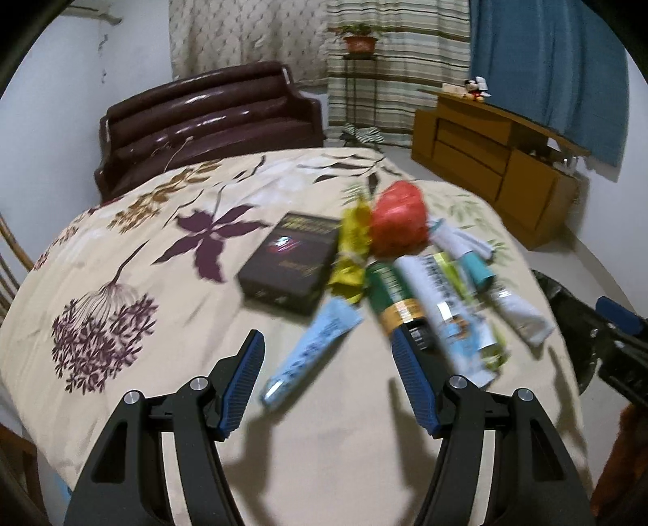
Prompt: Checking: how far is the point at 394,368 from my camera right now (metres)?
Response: 0.137 m

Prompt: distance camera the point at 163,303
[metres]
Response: 0.172 m

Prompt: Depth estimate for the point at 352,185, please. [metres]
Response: 0.300 m

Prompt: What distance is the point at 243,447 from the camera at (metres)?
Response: 0.103 m

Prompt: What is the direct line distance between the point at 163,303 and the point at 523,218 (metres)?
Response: 1.579 m

